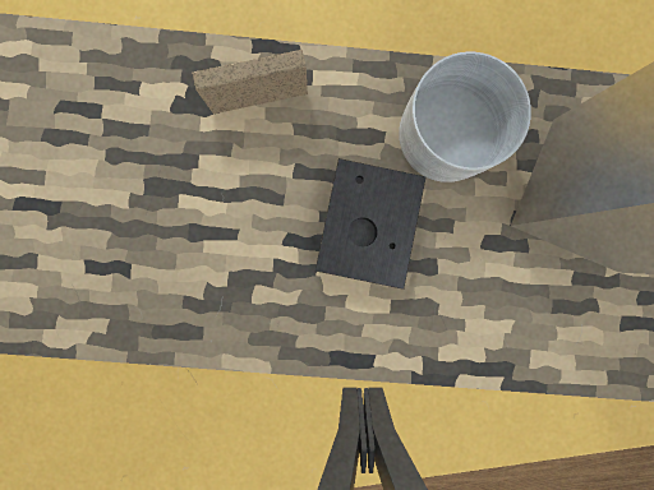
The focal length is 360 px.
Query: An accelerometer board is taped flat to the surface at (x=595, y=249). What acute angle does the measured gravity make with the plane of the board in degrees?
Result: 0 degrees
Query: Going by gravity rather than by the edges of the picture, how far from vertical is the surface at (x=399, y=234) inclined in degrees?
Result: 90 degrees
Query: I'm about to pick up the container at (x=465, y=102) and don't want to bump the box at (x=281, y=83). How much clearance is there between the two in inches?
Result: 3in
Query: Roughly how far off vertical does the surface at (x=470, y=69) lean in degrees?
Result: 1 degree
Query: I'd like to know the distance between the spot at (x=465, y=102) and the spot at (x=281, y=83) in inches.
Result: 6in
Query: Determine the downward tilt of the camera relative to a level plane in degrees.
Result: 87 degrees
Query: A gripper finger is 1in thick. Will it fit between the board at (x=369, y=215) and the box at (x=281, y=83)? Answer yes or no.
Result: Yes
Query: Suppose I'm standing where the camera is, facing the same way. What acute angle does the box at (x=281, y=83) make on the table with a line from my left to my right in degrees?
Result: 13 degrees
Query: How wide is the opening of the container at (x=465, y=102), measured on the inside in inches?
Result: 3in
